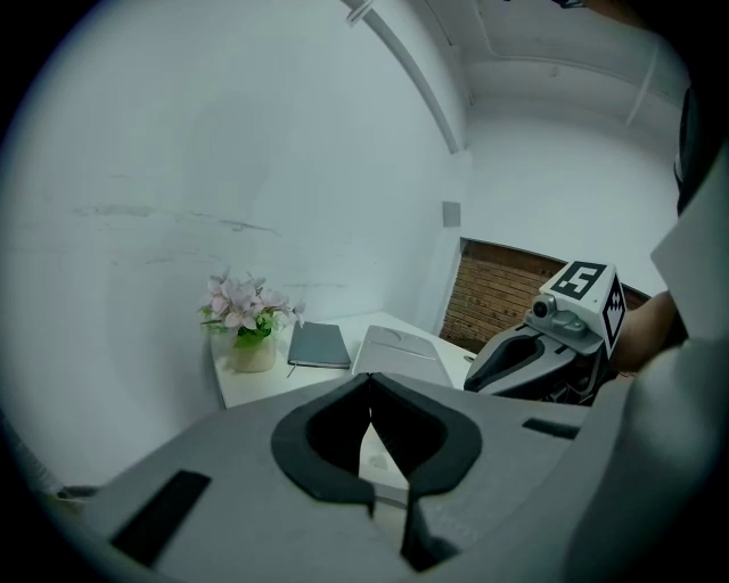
At what distance from the camera does pixel (482,200) appear, in cm? No need to be exact.
120 centimeters.

Tell me whether pixel (498,230) is closer to the camera than pixel (350,167).
Nope.

Please report the distance between the lens and pixel (388,157). [cm] No need to be exact.
66 centimeters.

Which of these is closer to the viewer: pixel (472,172) or pixel (383,243)?
Pixel (383,243).

Need depth of pixel (398,206) from the camera. [cm] No need to be exact.
82 centimeters.

